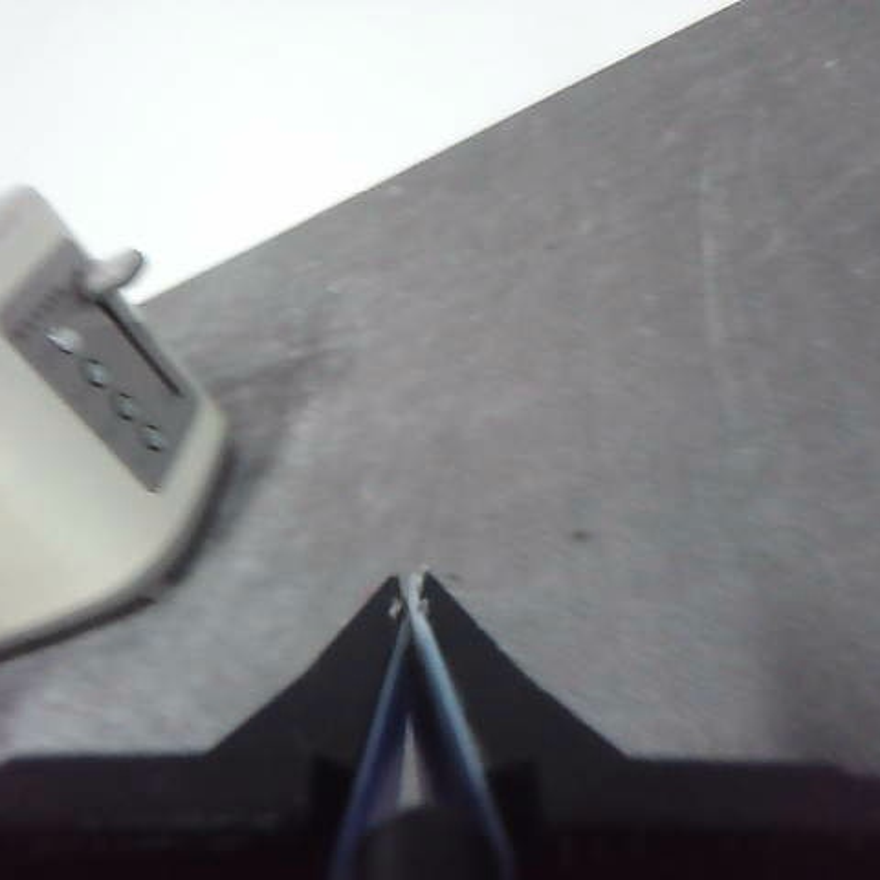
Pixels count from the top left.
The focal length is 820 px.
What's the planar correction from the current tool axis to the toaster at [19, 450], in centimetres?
16.9 cm left, 6.3 cm down
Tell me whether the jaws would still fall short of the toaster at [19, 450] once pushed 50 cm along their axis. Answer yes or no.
No
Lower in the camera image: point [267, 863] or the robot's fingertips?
Point [267, 863]
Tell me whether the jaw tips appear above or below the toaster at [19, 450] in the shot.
Below
